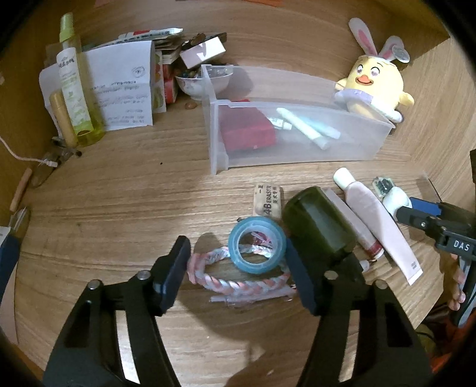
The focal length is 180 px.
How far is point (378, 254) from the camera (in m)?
0.120
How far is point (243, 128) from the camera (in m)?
0.149
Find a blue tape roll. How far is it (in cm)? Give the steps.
Pixel: (263, 225)
Endpoints: (257, 216), (257, 274)
Size in the image = 274 - 216 = 58 px
True size: about 3.8 cm
Depth = focal length * true size / size in the image = 180 * 3.8 / 58 = 11.8 cm
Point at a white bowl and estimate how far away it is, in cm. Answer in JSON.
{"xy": [190, 86], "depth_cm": 26.1}
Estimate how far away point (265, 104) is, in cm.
13.5
